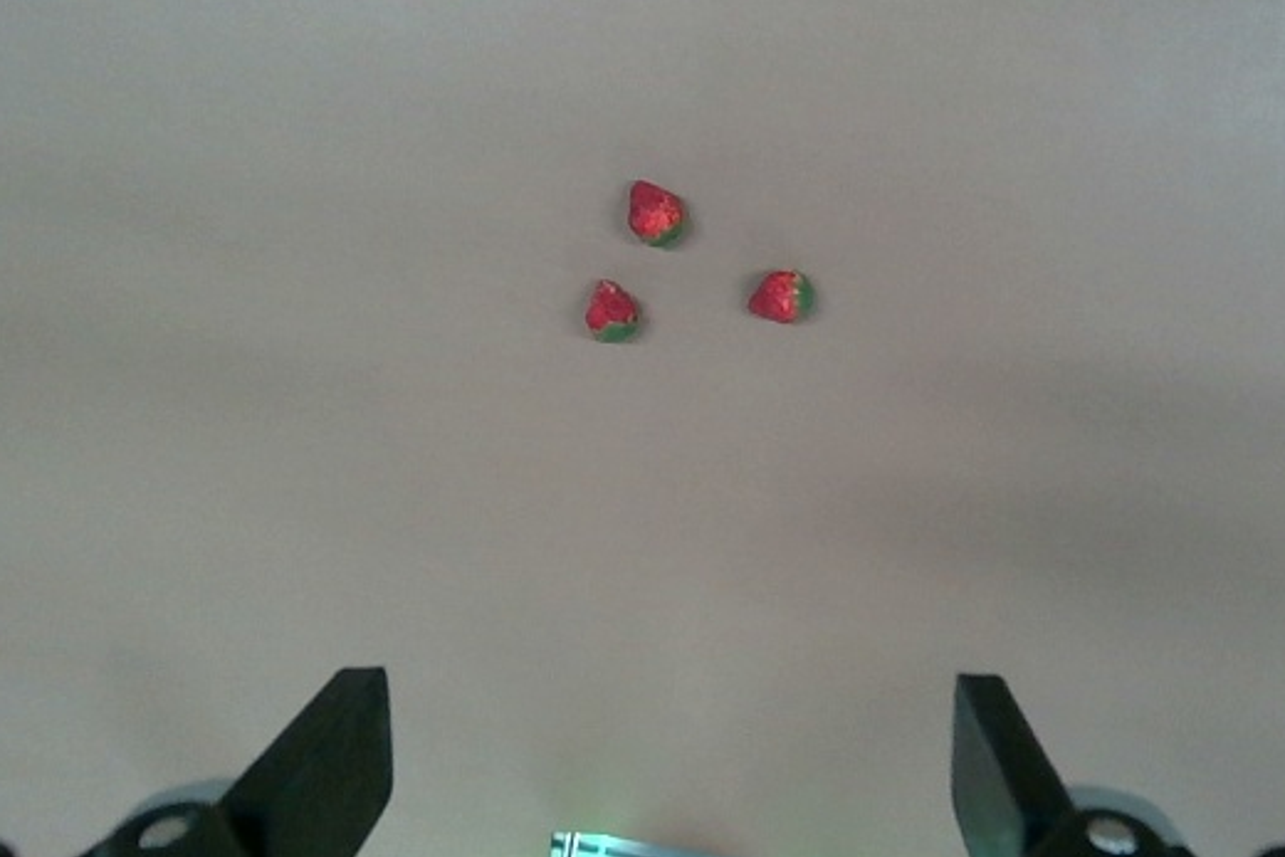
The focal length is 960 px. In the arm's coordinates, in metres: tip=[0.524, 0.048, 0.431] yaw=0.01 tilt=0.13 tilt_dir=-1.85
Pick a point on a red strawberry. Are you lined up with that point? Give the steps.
Red strawberry: at (784, 295)
Going straight down, the gripper lands at: (747, 271)
Gap right in the image: about 0.023 m
Gap up in the image: about -0.013 m
Image right, in the arm's axes = (cos(yaw), sin(yaw)) = (cos(0.01), sin(0.01)) = (1.000, 0.010)
Image up, in the arm's axes = (-sin(yaw), cos(yaw)) = (-0.010, 1.000)
Move = gap right * image right + gap up * image up = 0.023 * (1.000, 0.010) + (-0.013) * (-0.010, 1.000) = (0.023, -0.013) m
Goal = tip + move = (0.524, 0.048) + (0.023, -0.013) = (0.547, 0.035) m
Distance to move = sqrt(0.023^2 + (-0.013)^2) = 0.026 m
Lined up (within 0.02 m)? 0.026 >= 0.02, so no
